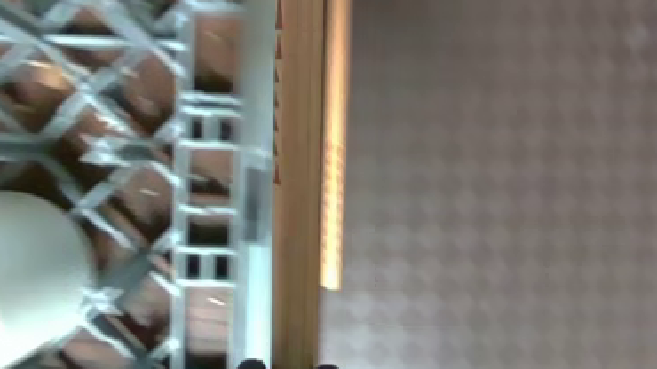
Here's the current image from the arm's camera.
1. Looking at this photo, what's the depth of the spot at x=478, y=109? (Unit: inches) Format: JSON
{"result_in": 12.0}
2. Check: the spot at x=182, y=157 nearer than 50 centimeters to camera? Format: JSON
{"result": true}
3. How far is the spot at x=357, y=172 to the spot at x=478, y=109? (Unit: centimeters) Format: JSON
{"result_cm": 7.1}
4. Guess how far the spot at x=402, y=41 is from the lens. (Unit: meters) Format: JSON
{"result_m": 0.298}
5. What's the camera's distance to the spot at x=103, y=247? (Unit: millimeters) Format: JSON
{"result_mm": 272}
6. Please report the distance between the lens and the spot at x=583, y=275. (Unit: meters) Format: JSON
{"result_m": 0.315}
